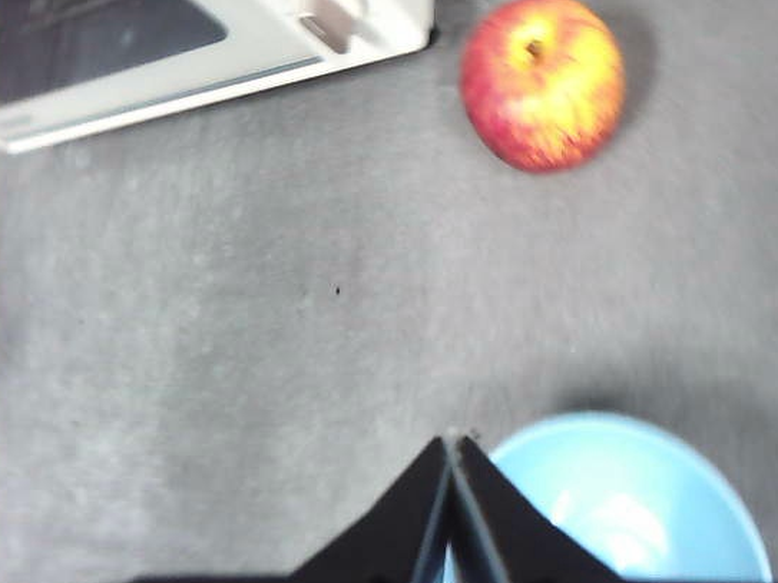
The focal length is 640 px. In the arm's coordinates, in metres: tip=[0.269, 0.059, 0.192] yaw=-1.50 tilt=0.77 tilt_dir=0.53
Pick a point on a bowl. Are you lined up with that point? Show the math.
Bowl: pixel (631, 504)
Spot straight below the gripper: (603, 495)
Gap right in the picture ~ 0.011 m
Gap up in the picture ~ -0.004 m
Picture right, in the arm's axes = (cos(yaw), sin(yaw)) = (cos(-1.50), sin(-1.50)) = (0.071, -0.997)
Picture up, in the arm's axes = (-sin(yaw), cos(yaw)) = (0.997, 0.071)
Move = gap right * picture right + gap up * picture up = 0.011 * (0.071, -0.997) + (-0.004) * (0.997, 0.071) = (-0.003, -0.011) m
New position = tip + move = (0.269, 0.059) + (-0.003, -0.011) = (0.266, 0.048) m
Length of the move = sqrt((-0.003)**2 + (-0.011)**2) = 0.011 m
Lined up (within 0.02 m)? 0.011 < 0.02, so yes
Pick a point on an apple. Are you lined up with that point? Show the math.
Apple: pixel (540, 80)
Spot straight below the gripper: (603, 495)
Gap right in the picture ~ -0.006 m
Gap up in the picture ~ 0.174 m
Picture right, in the arm's axes = (cos(yaw), sin(yaw)) = (cos(-1.50), sin(-1.50)) = (0.071, -0.997)
Picture up, in the arm's axes = (-sin(yaw), cos(yaw)) = (0.997, 0.071)
Move = gap right * picture right + gap up * picture up = -0.006 * (0.071, -0.997) + 0.174 * (0.997, 0.071) = (0.173, 0.018) m
New position = tip + move = (0.269, 0.059) + (0.173, 0.018) = (0.442, 0.077) m
Length of the move = sqrt(0.173**2 + 0.018**2) = 0.174 m
Lined up (within 0.02 m)? 0.174 >= 0.02, so no
